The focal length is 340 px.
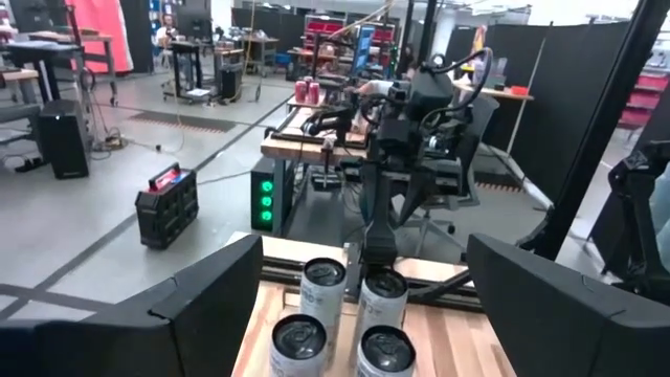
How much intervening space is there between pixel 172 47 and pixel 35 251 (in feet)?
12.64

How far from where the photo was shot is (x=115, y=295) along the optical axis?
6.048 ft

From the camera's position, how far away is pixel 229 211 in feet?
8.98

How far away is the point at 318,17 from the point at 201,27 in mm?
1772

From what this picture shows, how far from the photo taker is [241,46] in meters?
5.71

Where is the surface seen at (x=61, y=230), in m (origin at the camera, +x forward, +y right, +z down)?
(2.315, -1.905, 0.274)

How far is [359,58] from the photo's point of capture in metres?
2.92

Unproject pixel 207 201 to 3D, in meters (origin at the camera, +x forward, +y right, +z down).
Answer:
(2.844, -1.086, 0.087)

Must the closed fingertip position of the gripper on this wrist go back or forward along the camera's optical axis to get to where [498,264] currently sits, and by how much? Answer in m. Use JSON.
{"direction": "back", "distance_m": 0.020}

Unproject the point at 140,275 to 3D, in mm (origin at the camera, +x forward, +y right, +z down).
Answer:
(1991, -1161, 501)

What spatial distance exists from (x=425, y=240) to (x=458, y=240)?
26.5 centimetres

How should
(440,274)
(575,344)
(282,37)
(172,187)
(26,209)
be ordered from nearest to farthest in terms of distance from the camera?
1. (575,344)
2. (440,274)
3. (172,187)
4. (26,209)
5. (282,37)

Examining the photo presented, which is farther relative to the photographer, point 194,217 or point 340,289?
point 194,217

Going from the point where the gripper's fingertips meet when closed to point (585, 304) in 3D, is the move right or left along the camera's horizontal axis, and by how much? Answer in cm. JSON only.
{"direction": "right", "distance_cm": 3.6}

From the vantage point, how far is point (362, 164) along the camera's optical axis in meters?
0.53

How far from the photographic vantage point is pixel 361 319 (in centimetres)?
42.7

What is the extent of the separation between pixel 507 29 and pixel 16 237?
5.46m

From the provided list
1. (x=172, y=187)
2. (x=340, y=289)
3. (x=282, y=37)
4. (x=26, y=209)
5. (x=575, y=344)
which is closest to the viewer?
(x=575, y=344)

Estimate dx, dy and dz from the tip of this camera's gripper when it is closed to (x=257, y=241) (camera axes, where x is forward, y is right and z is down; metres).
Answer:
(-0.008, -0.034, -0.004)

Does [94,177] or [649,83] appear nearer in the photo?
[94,177]

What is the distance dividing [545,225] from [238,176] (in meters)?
3.01

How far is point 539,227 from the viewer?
0.72 m

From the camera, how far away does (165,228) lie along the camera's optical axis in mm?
2201

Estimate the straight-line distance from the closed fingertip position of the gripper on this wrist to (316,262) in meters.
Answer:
0.34

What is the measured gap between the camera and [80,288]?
6.123 ft

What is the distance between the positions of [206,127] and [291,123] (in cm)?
290.0

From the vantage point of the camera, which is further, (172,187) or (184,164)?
(184,164)
